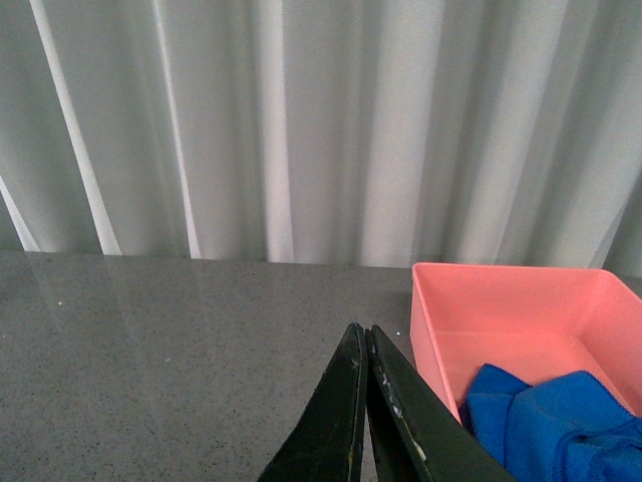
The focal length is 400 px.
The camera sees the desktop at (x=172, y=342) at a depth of 52.0 cm.
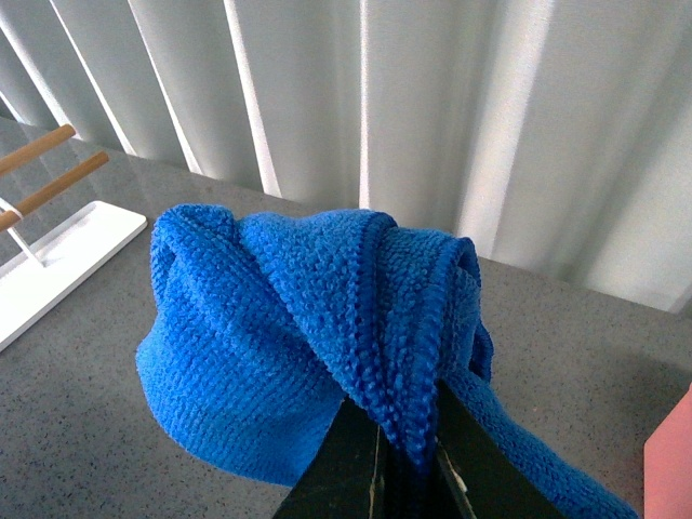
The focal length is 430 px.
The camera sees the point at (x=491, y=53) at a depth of 39.9 cm.
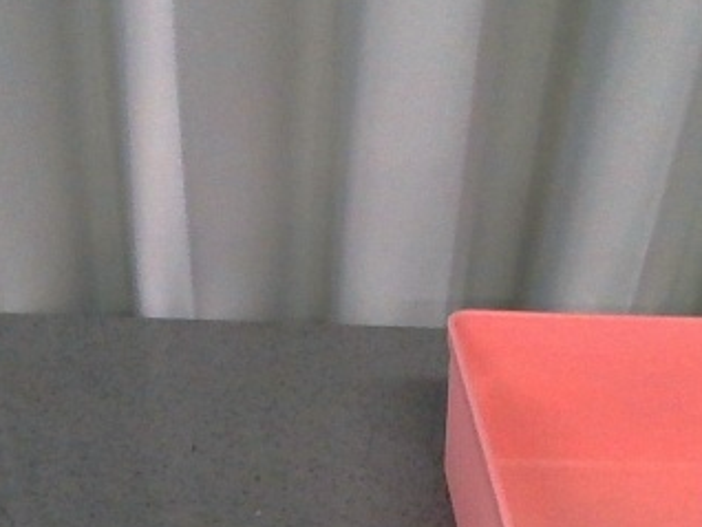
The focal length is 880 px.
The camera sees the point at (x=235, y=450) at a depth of 55.2 cm.
